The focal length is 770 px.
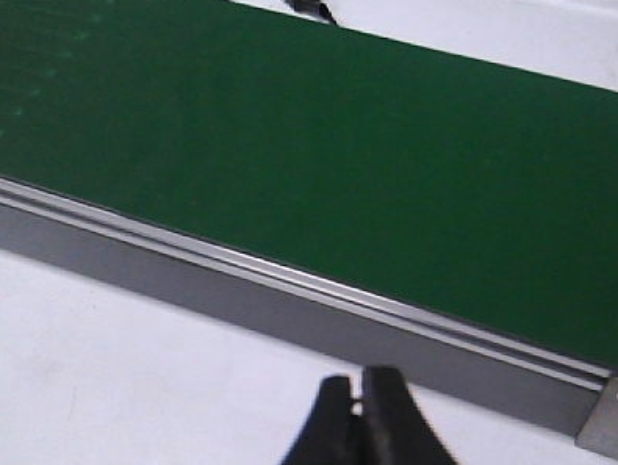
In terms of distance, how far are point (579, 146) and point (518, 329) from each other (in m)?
0.103

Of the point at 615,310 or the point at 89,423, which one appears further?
the point at 89,423

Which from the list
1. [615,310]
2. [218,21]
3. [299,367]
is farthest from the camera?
[218,21]

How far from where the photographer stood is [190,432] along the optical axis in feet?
1.167

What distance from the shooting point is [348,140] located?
359mm

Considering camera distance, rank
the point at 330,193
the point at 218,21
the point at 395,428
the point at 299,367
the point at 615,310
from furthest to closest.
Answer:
the point at 218,21 → the point at 299,367 → the point at 330,193 → the point at 615,310 → the point at 395,428

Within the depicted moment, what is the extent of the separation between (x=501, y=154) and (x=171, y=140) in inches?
6.05

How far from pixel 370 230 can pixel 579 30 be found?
0.261 metres

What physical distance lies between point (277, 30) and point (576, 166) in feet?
0.553

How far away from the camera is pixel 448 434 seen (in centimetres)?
34.8

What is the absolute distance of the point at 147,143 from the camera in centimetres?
36.4

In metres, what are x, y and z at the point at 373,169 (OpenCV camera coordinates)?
(0.029, -0.028, 0.348)

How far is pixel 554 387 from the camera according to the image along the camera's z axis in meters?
0.342

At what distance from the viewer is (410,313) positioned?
309 mm

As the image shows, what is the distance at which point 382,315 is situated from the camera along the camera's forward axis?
0.318 meters

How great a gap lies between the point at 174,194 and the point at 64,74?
0.101 metres

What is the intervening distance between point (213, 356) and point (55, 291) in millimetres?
92

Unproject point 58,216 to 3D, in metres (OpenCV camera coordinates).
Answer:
(-0.114, -0.007, 0.361)

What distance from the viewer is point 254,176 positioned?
349 millimetres

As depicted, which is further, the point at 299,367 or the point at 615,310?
the point at 299,367

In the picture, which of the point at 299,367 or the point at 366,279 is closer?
the point at 366,279

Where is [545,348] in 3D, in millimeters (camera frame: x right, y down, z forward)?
(91, 45, 294)

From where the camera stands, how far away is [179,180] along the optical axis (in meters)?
0.350
